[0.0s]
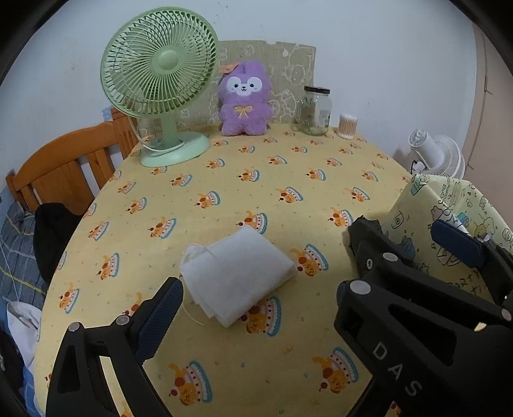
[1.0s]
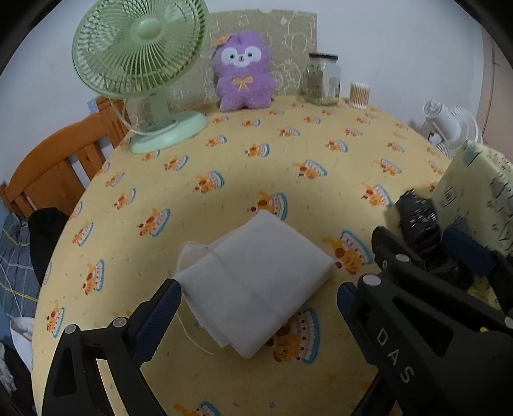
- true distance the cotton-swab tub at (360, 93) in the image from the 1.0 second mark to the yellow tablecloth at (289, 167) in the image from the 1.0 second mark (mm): 391
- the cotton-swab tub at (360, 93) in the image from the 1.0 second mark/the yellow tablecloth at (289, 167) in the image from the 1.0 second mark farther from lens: cotton-swab tub
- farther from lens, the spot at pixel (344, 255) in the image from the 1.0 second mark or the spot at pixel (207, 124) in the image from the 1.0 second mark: spot at pixel (207, 124) in the image from the 1.0 second mark
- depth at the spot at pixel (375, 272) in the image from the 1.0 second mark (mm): 129
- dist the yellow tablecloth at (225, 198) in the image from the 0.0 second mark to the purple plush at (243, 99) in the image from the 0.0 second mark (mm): 309
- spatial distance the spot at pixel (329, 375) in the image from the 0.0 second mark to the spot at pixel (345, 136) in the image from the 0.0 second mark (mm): 585
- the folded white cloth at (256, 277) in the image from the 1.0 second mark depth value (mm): 110
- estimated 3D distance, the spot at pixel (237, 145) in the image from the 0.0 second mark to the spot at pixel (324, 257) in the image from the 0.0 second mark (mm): 330
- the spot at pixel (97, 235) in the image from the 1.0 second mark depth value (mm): 179
